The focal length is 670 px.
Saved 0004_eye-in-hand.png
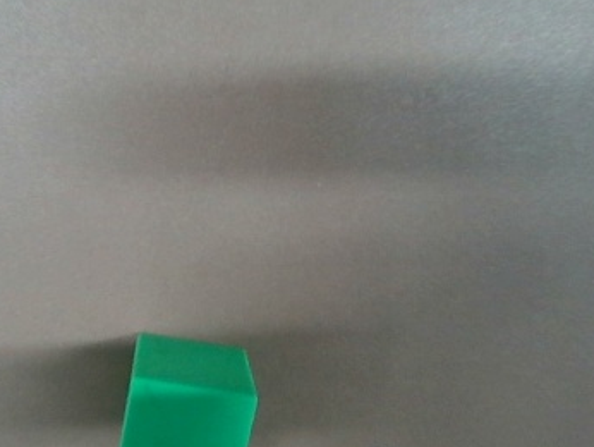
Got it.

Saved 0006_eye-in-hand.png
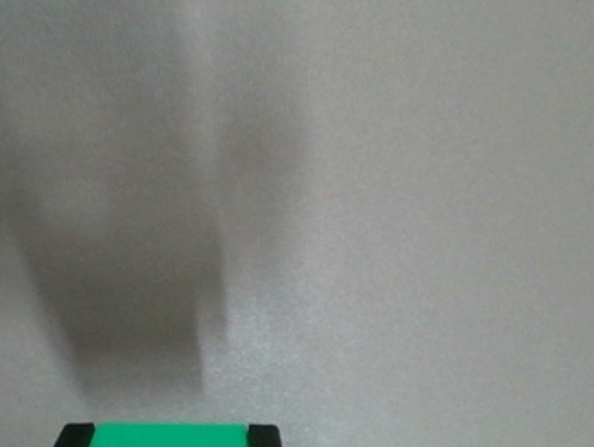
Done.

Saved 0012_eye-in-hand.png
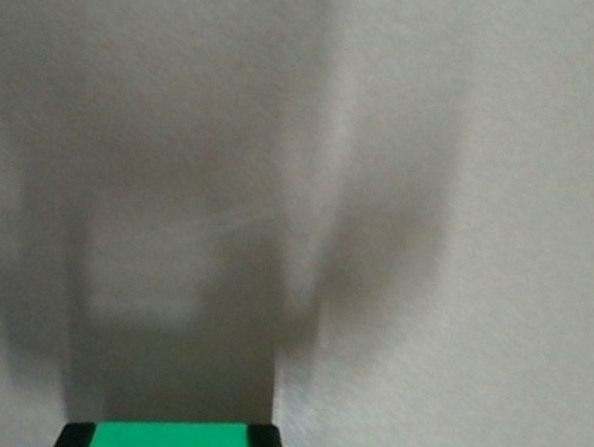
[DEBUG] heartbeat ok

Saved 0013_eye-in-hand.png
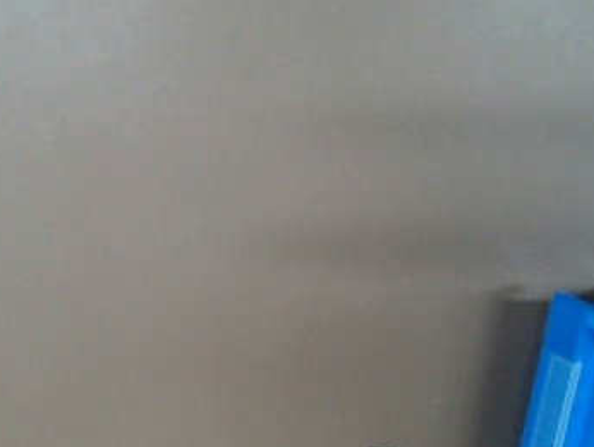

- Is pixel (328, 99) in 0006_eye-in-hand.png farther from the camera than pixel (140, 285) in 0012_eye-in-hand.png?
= yes
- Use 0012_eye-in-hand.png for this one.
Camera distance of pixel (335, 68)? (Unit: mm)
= 145
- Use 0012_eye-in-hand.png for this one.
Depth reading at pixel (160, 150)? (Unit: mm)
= 147
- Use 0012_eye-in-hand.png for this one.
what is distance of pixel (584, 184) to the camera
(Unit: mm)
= 155
